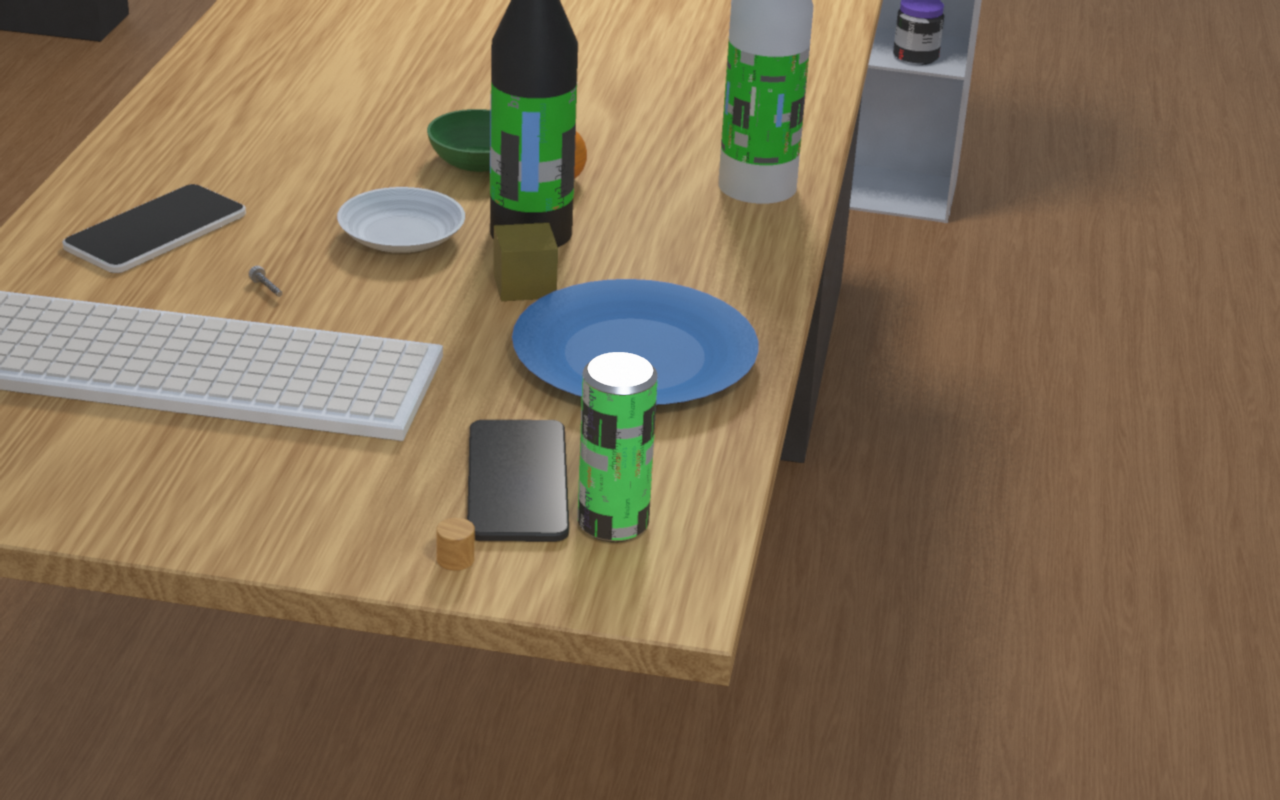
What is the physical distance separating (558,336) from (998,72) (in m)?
2.618

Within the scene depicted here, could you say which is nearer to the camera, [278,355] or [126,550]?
[126,550]

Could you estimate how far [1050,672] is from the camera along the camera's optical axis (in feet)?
8.605

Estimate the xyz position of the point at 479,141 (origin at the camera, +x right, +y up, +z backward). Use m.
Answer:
(-0.158, 0.255, -2.091)

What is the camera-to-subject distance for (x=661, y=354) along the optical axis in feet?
5.800

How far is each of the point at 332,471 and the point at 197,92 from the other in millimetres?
713

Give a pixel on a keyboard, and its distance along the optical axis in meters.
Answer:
(213, 366), 1.695 meters

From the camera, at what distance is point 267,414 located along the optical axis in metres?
1.652

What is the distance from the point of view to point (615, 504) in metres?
1.524

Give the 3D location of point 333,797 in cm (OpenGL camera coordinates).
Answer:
(-34.3, -44.5, -237.8)

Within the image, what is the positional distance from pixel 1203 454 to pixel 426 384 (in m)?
1.677

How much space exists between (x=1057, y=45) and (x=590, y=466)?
3059mm

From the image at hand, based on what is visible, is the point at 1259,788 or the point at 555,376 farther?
the point at 1259,788

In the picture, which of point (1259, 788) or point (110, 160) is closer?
point (110, 160)

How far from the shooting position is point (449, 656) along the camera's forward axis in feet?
8.519

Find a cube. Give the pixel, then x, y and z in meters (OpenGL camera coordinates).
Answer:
(525, 261), at (-0.098, 0.119, -1.822)

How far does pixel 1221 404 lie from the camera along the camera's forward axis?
3178 millimetres

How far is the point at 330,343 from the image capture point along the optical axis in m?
1.734

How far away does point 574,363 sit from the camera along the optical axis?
1.749 m
